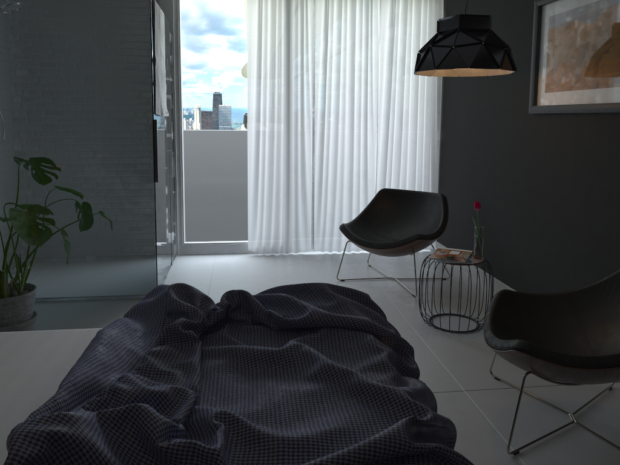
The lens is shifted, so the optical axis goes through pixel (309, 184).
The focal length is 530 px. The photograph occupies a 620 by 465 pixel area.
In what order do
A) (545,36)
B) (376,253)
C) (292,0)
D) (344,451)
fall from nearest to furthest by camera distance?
(344,451) < (545,36) < (376,253) < (292,0)

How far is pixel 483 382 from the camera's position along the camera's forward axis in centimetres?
265

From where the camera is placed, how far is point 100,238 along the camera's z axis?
375 centimetres

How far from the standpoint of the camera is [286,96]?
16.1ft

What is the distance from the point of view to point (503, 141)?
3.93 meters

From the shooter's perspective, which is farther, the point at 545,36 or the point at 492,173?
the point at 492,173

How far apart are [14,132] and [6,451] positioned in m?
2.73

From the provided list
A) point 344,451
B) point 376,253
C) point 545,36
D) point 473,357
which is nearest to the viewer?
point 344,451

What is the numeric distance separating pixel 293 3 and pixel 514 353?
373 centimetres

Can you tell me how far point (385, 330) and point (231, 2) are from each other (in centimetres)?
388

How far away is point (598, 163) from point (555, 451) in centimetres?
153

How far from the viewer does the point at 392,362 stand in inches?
65.8

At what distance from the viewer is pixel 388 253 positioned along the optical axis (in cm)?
398

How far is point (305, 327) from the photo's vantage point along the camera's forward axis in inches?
74.0

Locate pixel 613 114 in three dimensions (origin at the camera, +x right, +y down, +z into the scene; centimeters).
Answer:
(157, -37, 277)

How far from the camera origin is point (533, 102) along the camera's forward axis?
3.47 m

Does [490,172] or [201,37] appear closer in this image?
[490,172]

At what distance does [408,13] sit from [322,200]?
75.8 inches

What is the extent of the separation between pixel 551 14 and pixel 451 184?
1.92 m

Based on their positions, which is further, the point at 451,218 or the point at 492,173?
the point at 451,218

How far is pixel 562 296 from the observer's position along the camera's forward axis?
259 centimetres

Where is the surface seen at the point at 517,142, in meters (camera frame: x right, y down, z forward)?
(1.45, -0.29, 3.72)

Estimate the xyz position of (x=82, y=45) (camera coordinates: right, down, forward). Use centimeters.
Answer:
(-152, -93, 357)
